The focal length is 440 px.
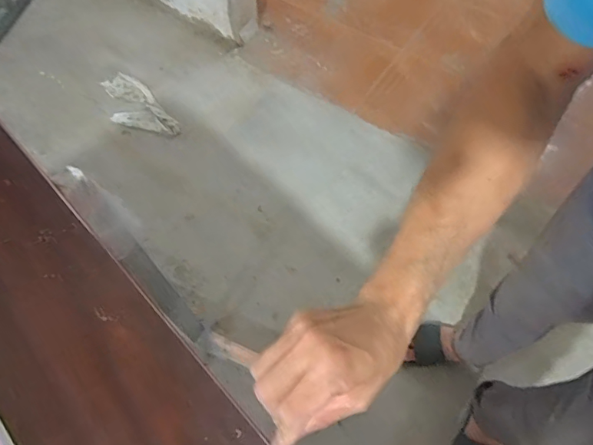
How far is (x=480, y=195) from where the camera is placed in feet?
1.18

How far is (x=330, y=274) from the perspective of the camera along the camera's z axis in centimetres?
128.6

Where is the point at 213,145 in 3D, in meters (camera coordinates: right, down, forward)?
(-0.291, -0.272, 1.540)

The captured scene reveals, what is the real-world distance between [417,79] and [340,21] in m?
0.46

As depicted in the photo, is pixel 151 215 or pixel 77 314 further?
pixel 151 215

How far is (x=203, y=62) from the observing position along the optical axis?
5.746ft

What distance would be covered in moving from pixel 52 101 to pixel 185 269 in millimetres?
958

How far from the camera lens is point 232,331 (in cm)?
121.3

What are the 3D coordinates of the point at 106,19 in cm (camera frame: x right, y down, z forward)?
(-85.2, -91.0, 196.1)

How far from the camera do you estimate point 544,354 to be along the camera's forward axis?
1.17 meters

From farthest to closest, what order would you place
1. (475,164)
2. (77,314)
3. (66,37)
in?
(66,37)
(77,314)
(475,164)

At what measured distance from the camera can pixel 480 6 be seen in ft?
6.03

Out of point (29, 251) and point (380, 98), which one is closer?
point (29, 251)

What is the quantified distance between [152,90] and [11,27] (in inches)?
29.09

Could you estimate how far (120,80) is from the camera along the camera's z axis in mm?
1724

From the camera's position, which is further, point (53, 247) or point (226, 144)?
point (226, 144)

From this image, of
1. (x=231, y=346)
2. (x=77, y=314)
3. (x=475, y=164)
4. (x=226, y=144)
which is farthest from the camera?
(x=226, y=144)

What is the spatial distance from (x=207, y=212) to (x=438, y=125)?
81.9 cm

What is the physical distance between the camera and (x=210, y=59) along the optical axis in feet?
5.74

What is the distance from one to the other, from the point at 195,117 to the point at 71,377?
4.394ft

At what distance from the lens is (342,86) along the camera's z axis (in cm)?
171.9

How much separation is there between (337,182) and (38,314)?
1083 mm

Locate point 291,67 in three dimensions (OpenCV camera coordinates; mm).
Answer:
(-20, -622, 1758)
